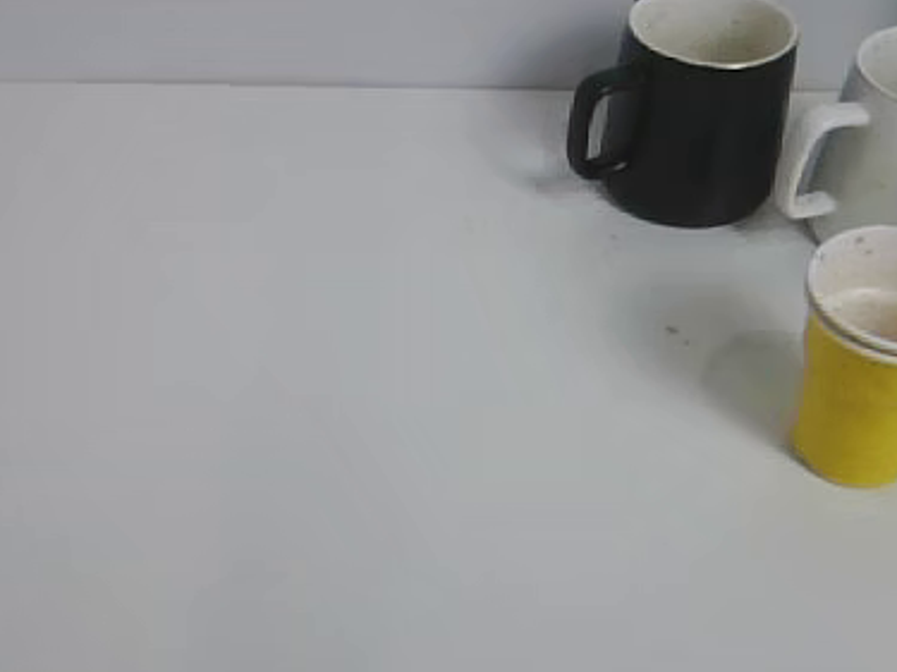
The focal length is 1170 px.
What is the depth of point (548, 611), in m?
0.429
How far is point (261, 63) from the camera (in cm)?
66.2
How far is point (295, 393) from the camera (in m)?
0.503
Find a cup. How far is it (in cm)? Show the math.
Pixel: (694, 92)
Opposite edges: (579, 86), (782, 119)
Size in pixels = sqrt((782 - 579)**2 + (119 - 86)**2) = 206 px
True size ~ 9.8 cm
Distance = focal length * true size / size in pixels = 1170 * 9.8 / 206 = 55.7 cm
